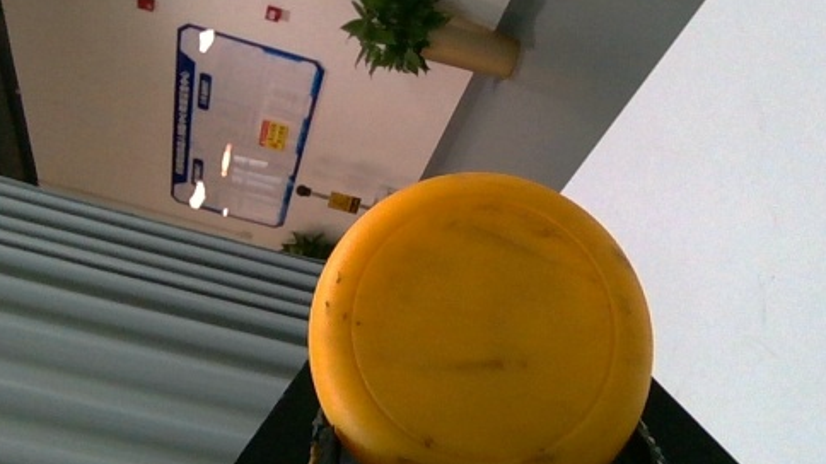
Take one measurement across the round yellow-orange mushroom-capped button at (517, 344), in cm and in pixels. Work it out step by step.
True span ≈ 3.8 cm
Endpoints: (309, 344), (652, 344)
Apparent span = 652 - 309 = 343 px
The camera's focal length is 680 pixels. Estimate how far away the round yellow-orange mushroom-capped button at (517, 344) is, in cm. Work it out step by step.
Depth = focal length × true span / apparent span = 680 × 3.8 / 343 = 7.5 cm
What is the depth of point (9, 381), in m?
1.249
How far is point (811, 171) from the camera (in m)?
0.391
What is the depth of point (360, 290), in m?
0.075
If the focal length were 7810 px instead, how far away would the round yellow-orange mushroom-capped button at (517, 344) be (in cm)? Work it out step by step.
Depth = focal length × true span / apparent span = 7810 × 3.8 / 343 = 86.5 cm
